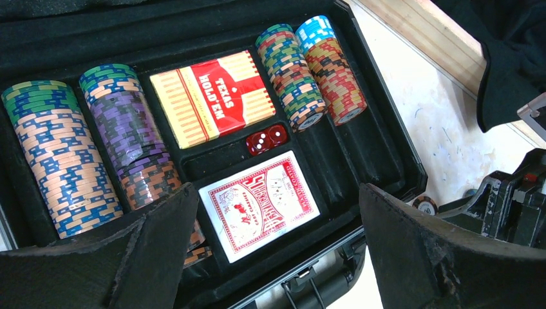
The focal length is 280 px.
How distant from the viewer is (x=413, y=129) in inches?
13.83

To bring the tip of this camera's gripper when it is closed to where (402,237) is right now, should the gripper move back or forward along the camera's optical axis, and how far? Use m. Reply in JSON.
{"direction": "back", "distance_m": 0.052}

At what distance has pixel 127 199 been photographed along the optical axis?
20.0 cm

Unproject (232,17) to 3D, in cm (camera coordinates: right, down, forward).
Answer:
(-3.8, -11.5, 23.2)

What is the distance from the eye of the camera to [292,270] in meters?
0.212

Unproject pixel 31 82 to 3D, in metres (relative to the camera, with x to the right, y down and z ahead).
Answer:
(-0.160, -0.047, 0.179)

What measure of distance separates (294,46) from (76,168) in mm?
199

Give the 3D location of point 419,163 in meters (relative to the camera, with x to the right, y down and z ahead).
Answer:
(0.142, 0.009, 0.276)

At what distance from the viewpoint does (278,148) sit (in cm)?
25.6

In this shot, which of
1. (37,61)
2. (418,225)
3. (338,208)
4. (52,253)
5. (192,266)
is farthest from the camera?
(338,208)

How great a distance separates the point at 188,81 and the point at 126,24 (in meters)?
0.059

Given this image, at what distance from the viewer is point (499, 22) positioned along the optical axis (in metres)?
0.403

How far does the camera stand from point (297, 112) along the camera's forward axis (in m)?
0.252

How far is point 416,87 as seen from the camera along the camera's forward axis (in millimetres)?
367

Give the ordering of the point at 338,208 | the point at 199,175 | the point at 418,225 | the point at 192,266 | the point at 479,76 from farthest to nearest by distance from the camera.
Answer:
the point at 479,76 → the point at 338,208 → the point at 199,175 → the point at 192,266 → the point at 418,225

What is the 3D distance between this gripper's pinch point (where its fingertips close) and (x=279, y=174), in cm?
10.0

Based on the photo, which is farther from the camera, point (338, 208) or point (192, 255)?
point (338, 208)

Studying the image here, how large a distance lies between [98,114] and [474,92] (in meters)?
0.458

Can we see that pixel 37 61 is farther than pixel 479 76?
No

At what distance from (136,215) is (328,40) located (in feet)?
0.789

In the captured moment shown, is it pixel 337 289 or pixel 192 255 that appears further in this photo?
pixel 337 289

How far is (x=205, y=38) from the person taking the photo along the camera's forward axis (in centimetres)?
23.3

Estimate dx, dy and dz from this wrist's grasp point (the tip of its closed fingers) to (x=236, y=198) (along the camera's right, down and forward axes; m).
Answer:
(-0.034, 0.017, 0.083)

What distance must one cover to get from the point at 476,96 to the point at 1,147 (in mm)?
520

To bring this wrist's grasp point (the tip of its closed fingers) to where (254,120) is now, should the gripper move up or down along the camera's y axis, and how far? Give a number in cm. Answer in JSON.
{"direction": "up", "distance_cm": 4.9}

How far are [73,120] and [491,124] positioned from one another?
46.2cm

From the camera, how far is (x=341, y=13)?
0.283m
